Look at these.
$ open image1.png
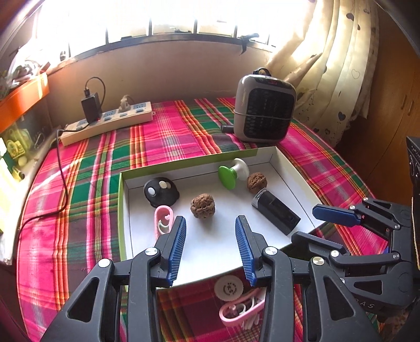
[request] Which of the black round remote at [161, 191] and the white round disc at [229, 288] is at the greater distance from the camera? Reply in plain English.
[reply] The black round remote sits farther back.
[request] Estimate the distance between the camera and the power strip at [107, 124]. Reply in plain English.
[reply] About 0.305 m from the camera.
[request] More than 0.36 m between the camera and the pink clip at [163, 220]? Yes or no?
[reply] No.
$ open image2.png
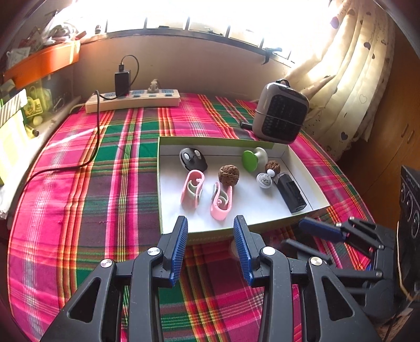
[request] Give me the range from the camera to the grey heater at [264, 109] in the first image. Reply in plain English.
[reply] Roughly 0.255 m.
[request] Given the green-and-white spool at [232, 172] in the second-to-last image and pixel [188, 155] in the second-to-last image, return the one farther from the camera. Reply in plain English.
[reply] Pixel [188, 155] in the second-to-last image, I'd say.
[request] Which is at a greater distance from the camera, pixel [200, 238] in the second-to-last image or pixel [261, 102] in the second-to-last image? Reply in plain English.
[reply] My answer is pixel [261, 102] in the second-to-last image.
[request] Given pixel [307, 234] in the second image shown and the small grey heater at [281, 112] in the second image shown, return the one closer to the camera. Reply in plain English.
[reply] Pixel [307, 234] in the second image shown is in front.
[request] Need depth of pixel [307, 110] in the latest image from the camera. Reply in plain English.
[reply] Depth: 0.289 m.
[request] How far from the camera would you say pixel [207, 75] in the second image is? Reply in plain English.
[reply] I'd say 0.480 m.
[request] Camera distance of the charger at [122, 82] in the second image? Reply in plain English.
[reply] The camera is 0.303 m from the charger at [122, 82] in the second image.
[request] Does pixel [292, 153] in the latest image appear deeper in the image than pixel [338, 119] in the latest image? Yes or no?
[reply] No.
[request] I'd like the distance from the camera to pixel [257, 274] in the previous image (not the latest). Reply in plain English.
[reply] Estimated at 0.065 m.
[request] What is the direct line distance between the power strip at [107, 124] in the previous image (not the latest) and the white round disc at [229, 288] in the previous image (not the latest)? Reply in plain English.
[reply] About 0.385 m.
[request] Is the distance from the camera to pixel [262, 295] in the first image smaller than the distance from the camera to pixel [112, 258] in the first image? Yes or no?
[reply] Yes.
